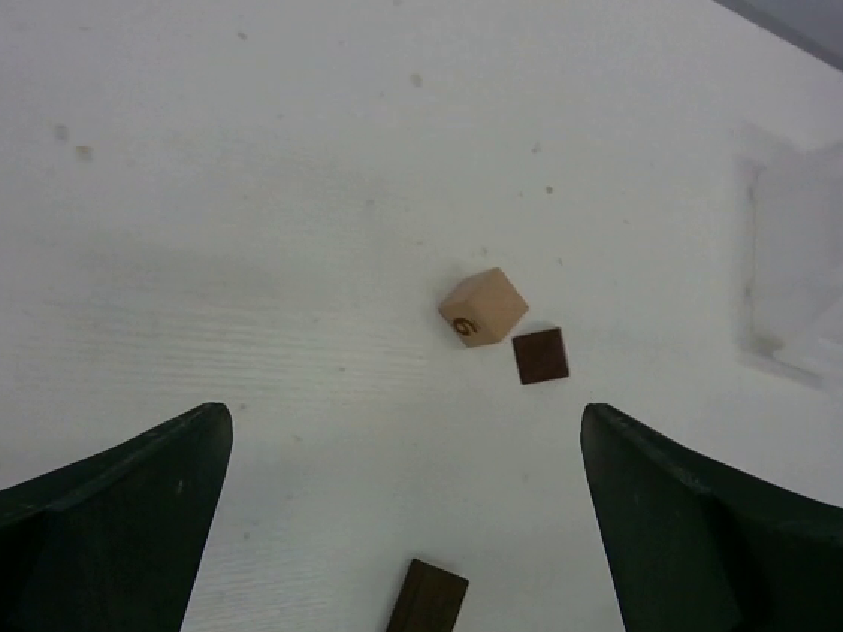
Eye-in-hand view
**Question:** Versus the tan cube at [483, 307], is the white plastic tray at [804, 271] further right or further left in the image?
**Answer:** right

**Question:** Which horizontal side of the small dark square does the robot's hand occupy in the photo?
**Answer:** left

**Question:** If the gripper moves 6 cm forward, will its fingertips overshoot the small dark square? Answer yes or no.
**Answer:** no

